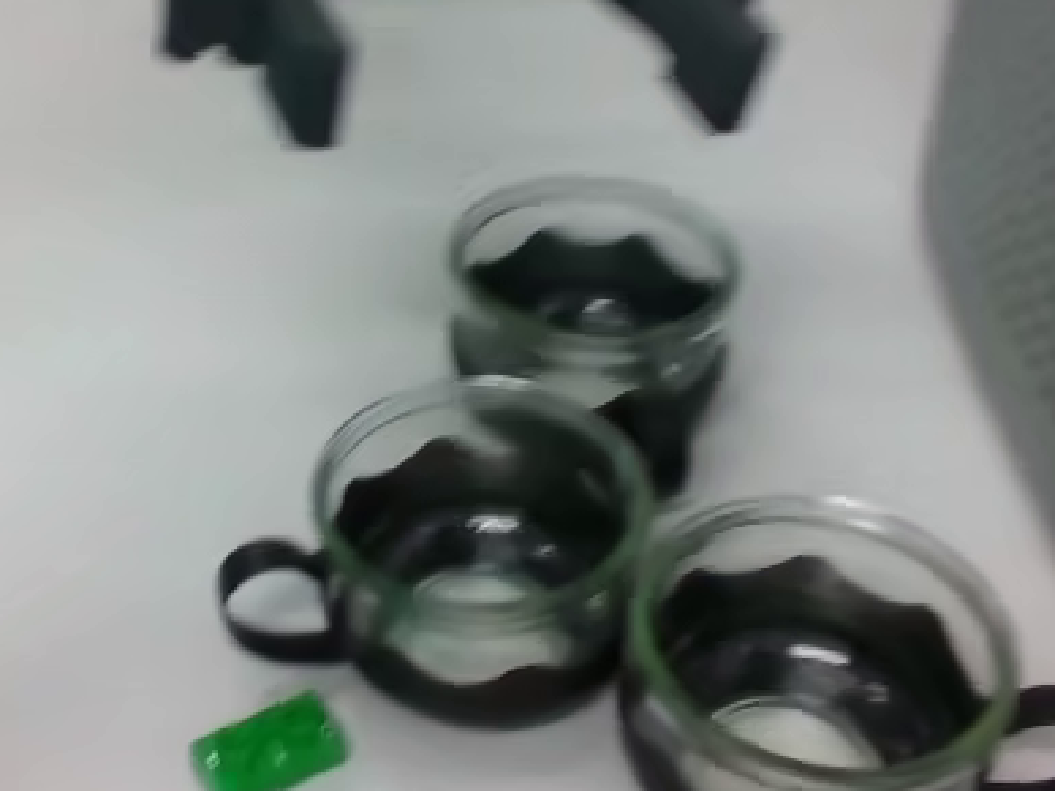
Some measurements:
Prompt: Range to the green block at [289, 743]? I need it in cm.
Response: 36.3 cm

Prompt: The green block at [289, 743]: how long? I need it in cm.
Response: 3.2 cm

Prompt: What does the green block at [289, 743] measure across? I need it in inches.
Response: 0.7 in

